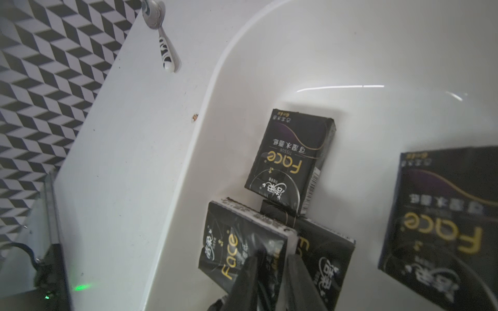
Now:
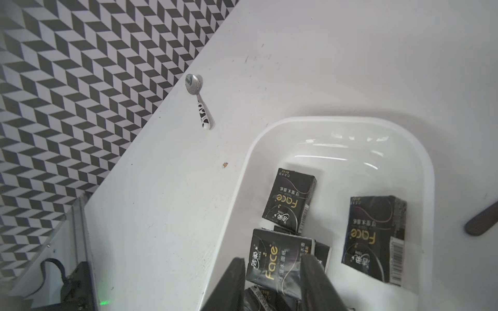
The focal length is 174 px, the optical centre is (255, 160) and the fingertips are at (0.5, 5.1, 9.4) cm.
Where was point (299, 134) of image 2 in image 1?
[302, 43]
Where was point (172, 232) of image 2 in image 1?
[138, 209]
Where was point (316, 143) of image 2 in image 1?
[338, 61]
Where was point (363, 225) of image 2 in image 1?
[439, 207]
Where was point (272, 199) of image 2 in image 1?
[261, 159]
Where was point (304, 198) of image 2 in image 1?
[313, 157]
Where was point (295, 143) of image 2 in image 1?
[300, 66]
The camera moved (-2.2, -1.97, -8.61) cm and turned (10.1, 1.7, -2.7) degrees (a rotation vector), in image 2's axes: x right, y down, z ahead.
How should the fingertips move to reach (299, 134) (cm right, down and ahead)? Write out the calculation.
Match in image 1: (302, 43)
Lens distortion: small
Without the rotation = (302, 43) rotated by (-10.1, -1.7, 2.7) degrees = (297, 86)
Parallax in y = 86 - 134 = -48 px
Pixels from centre = 86 - 160 = -74 px
Depth = (focal length * move down - pixels from centre * move ahead) / parallax = (174 * (-1.97) - (-74) * (-8.61)) / (-48) = (-342.78 - 637.14) / (-48) = -979.92 / (-48) = 20.4 cm
Right of the camera ~ 5.2 cm
Down from the camera ~ -2.8 cm
From the fingertips = (right, down, depth) - fingertips = (5.2, -2.8, 20.4) - (0.5, 5.1, 9.4) = (4.7, -7.9, 11.0) cm
Between the fingers? no
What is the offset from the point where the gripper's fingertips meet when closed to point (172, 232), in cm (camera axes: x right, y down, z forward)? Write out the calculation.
Match in image 1: (138, 209)
Lens distortion: small
Without the rotation = (138, 209) rotated by (-10.1, -1.7, 2.7) degrees = (119, 239)
Parallax in x = 119 - 172 = -53 px
Pixels from centre = 119 - 255 = -136 px
Depth = (focal length * move right - pixels from centre * move ahead) / parallax = (174 * (-2.2) - (-136) * (-8.61)) / (-53) = (-382.8 - 1170.96) / (-53) = -1553.76 / (-53) = 29.3 cm
Right of the camera ~ -14.0 cm
Down from the camera ~ 11.3 cm
From the fingertips = (right, down, depth) - fingertips = (-14.0, 11.3, 29.3) - (0.5, 5.1, 9.4) = (-14.5, 6.2, 19.9) cm
Between the fingers? no
